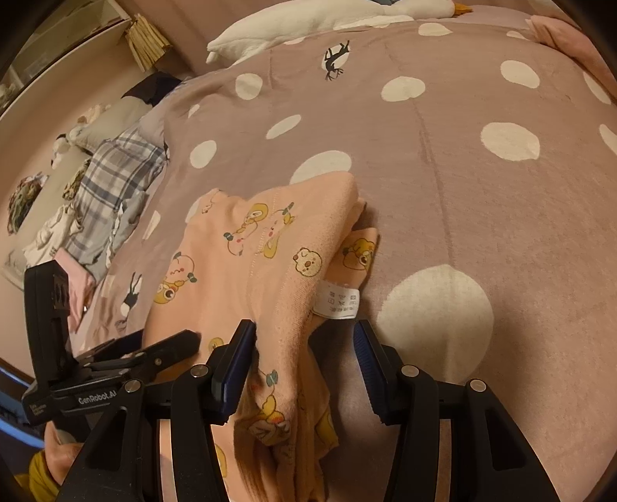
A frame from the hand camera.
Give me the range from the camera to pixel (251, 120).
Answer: 42.5cm.
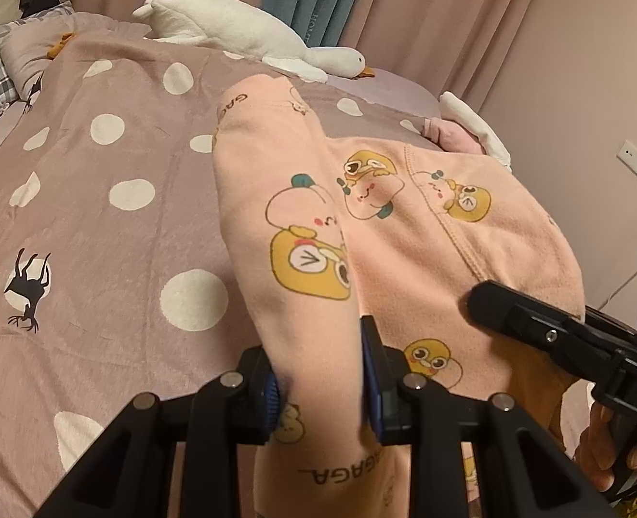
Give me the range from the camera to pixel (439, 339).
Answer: 11.6cm.
